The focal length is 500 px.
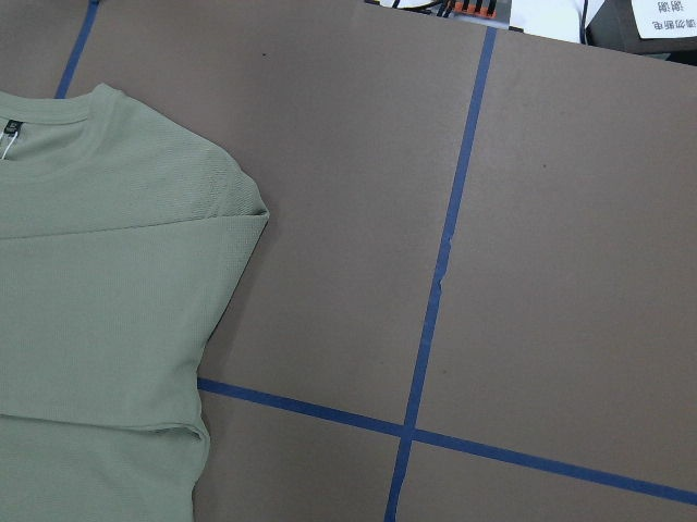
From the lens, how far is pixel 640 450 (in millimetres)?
423

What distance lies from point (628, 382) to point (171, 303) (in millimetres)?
407

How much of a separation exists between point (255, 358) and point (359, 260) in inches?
5.01

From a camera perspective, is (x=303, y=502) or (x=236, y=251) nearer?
(x=303, y=502)

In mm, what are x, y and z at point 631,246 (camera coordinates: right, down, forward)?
(256, -12, 458)

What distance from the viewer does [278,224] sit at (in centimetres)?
46.8

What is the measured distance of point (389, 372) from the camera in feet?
1.44

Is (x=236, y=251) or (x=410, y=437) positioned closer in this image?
(x=410, y=437)

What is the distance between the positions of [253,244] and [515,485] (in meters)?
0.31

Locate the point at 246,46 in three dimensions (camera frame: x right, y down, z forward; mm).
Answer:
(-104, -214, 505)

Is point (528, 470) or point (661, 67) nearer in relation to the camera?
point (528, 470)

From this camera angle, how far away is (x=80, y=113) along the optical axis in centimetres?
49.2

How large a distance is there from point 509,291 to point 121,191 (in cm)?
37.1

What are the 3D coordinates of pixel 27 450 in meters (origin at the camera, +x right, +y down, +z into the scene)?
(-0.273, 0.162, 0.424)

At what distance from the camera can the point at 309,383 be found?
437 millimetres

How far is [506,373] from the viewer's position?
0.44 m

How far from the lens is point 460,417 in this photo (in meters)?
0.43

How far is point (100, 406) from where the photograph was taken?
432 mm

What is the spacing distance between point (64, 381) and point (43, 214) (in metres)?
0.16

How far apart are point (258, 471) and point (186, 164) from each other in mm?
286

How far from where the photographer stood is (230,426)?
431mm
